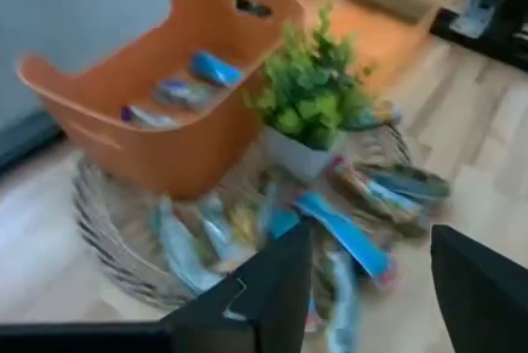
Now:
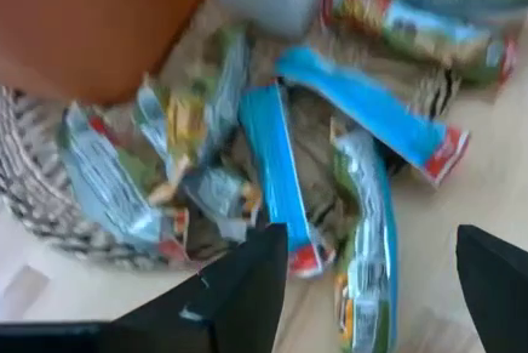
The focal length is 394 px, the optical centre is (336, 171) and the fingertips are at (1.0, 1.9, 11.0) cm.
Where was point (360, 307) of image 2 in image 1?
out of view
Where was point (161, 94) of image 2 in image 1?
[225, 204]
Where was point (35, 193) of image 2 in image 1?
[116, 249]
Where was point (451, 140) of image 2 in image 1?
[393, 265]
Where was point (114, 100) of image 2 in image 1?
[185, 197]
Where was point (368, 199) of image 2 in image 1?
[344, 291]
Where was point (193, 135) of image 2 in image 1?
[253, 237]
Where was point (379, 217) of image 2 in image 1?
[349, 303]
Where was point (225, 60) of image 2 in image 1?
[268, 191]
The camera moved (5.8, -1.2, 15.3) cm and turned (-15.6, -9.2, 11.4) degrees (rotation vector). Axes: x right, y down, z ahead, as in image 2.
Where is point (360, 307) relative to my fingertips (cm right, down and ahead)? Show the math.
In image 1: out of view, so can't triangulate
Estimated depth ≈ 17.4 cm
Right of the camera = (x − centre x) × depth ÷ focal length = (360 − 336) × 17.4 ÷ 394 = 1.1 cm
Down from the camera = (y − centre y) × depth ÷ focal length = (307 − 171) × 17.4 ÷ 394 = 6.0 cm
From the fingertips = (right, down, depth) − fingertips = (1.1, 6.0, 17.4) − (1.0, 1.9, 11.0) = (0.1, 4.1, 6.4) cm
Between the fingers? no
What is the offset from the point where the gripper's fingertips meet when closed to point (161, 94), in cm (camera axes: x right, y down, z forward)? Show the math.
In image 1: (225, 204)
Lens distortion: small
With the camera's turn undone = (225, 204) rotated by (15.6, 9.2, -11.4) degrees = (288, 112)
Shift in x = 288 − 161 = 127 px
Pixels from centre = 288 − 336 = -48 px
Depth = (focal length × move right − pixels from centre × move ahead) ÷ shift = (394 × 5.8 − (-48) × 15.3) ÷ 127 = (2285.2 − (-734.4)) ÷ 127 = 3019.6 ÷ 127 = 23.8 cm
Right of the camera = (x − centre x) × depth ÷ focal length = (161 − 336) × 23.8 ÷ 394 = -10.6 cm
Down from the camera = (y − centre y) × depth ÷ focal length = (94 − 171) × 23.8 ÷ 394 = -4.7 cm
From the fingertips = (right, down, depth) − fingertips = (-10.6, -4.7, 23.8) − (1.0, 1.9, 11.0) = (-11.6, -6.6, 12.8) cm
Between the fingers? no
